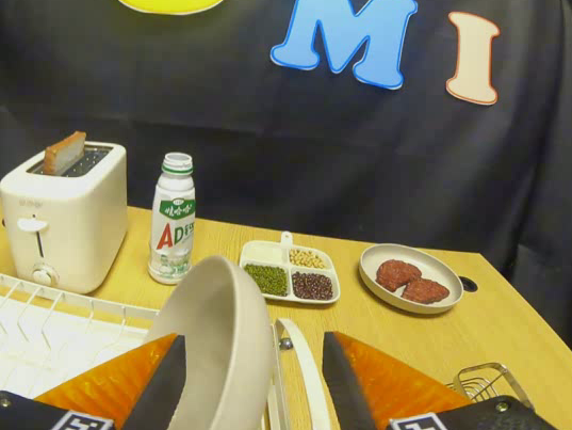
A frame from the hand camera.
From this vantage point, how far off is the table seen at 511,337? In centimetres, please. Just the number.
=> 45.3
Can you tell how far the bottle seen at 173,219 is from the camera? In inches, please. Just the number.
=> 15.8
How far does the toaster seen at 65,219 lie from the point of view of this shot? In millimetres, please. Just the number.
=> 316
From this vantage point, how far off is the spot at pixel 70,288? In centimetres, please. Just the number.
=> 35.4
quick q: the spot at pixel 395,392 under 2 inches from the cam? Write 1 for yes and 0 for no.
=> 0
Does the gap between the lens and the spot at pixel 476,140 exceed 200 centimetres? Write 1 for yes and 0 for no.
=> 0
